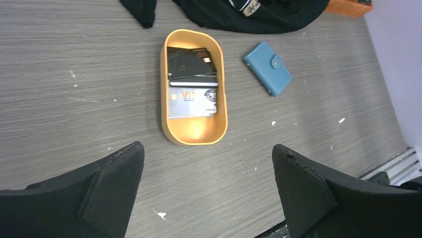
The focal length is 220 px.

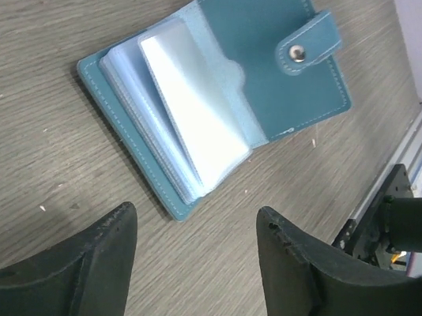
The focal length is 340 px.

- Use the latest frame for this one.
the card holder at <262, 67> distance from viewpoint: 22.2 cm
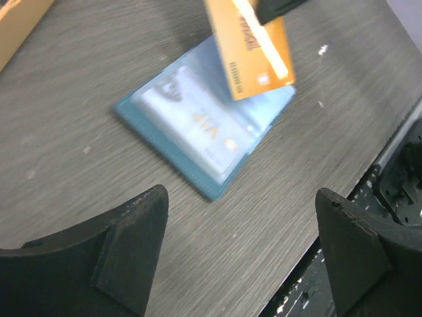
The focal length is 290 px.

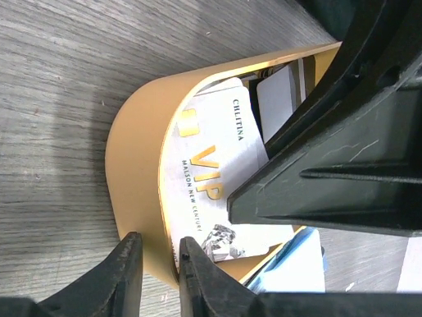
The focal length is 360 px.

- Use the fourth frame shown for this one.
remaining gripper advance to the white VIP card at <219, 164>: 3.6 cm
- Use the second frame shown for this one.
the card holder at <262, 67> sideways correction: Right 4.2 cm
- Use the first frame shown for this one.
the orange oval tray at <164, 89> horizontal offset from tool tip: Left 6.7 cm
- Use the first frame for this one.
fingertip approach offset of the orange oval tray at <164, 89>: 16.2 cm
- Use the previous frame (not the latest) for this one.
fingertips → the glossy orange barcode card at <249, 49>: 13.1 cm
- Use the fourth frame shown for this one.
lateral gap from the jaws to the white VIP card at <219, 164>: Right 2.8 cm
